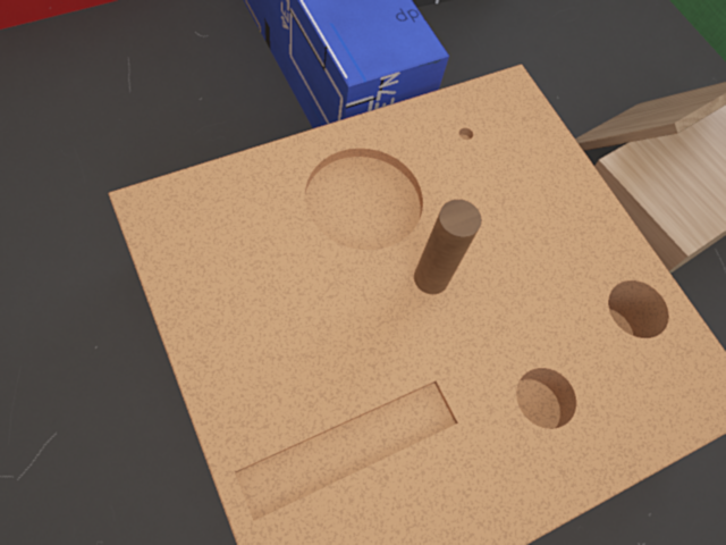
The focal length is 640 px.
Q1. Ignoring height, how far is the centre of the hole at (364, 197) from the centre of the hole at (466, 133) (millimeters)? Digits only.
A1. 64

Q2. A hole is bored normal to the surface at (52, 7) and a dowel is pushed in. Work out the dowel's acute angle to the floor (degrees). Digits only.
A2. 0

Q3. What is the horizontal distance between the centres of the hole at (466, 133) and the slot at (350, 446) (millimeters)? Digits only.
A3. 161

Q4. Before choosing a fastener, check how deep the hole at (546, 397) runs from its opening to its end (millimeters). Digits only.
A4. 18

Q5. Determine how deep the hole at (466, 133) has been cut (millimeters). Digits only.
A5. 5

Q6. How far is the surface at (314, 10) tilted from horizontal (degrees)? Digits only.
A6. 1

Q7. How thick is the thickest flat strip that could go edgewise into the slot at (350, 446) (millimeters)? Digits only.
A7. 19

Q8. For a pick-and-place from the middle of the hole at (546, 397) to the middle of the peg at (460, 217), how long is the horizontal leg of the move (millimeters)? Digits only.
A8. 68

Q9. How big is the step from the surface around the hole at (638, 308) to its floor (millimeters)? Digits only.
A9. 32

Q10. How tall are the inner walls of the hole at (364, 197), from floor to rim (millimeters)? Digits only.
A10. 7

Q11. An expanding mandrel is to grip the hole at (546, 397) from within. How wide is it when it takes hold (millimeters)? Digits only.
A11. 25

